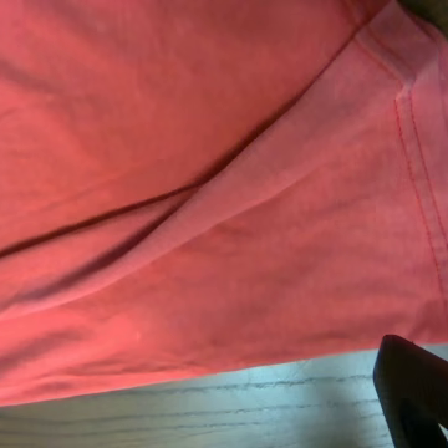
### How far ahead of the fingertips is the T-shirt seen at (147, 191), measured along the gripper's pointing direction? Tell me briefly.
Close to 15.5 cm.

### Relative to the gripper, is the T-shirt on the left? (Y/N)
Y.

